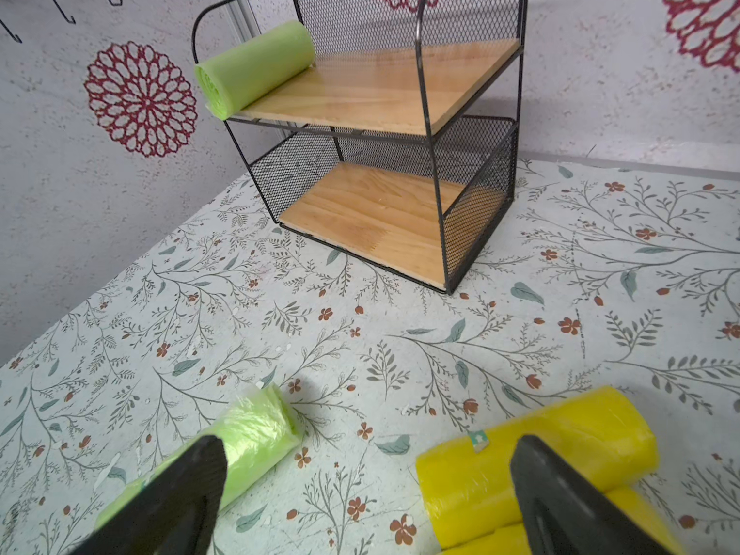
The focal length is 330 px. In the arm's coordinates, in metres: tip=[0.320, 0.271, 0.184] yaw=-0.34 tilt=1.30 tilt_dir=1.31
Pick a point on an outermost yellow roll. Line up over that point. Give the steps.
Outermost yellow roll: pixel (596, 430)
Where the gripper would land: (437, 549)
Gap right in the picture ≈ 0.102 m
Gap up in the picture ≈ 0.046 m
Picture right, in the arm's axes = (cos(yaw), sin(yaw)) = (cos(-0.34), sin(-0.34)) = (0.943, -0.333)
Picture up, in the arm's axes = (-sin(yaw), cos(yaw)) = (0.333, 0.943)
Move = gap right * picture right + gap up * picture up = 0.102 * (0.943, -0.333) + 0.046 * (0.333, 0.943) = (0.112, 0.009) m
New position = tip + move = (0.320, 0.271) + (0.112, 0.009) = (0.432, 0.280) m
Distance to move = sqrt(0.112^2 + 0.009^2) = 0.112 m
Lined up before moving (within 0.02 m)? 0.112 >= 0.02, so no
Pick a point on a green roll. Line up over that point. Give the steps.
Green roll: pixel (241, 75)
Where the gripper would land: (437, 549)
Gap right in the picture ≈ -0.132 m
Gap up in the picture ≈ 0.353 m
Picture right, in the arm's axes = (cos(yaw), sin(yaw)) = (cos(-0.34), sin(-0.34)) = (0.943, -0.333)
Picture up, in the arm's axes = (-sin(yaw), cos(yaw)) = (0.333, 0.943)
Move = gap right * picture right + gap up * picture up = -0.132 * (0.943, -0.333) + 0.353 * (0.333, 0.943) = (-0.007, 0.377) m
New position = tip + move = (0.320, 0.271) + (-0.007, 0.377) = (0.313, 0.648) m
Distance to move = sqrt((-0.007)^2 + 0.377^2) = 0.377 m
Lined up before moving (within 0.02 m)? 0.377 >= 0.02, so no
